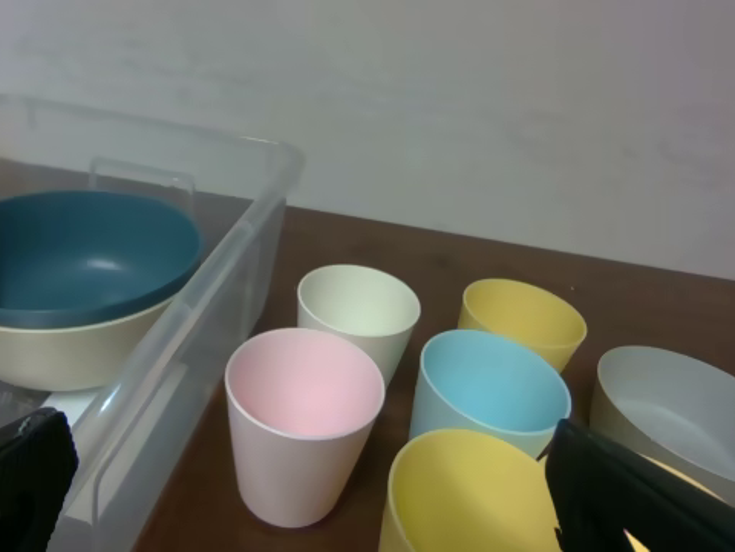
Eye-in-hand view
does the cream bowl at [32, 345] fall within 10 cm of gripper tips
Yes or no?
No.
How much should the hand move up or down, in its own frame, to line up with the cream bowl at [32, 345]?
Down by 7.3 cm.
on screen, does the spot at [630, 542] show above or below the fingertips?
Below.
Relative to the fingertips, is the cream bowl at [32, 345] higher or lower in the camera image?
Higher.
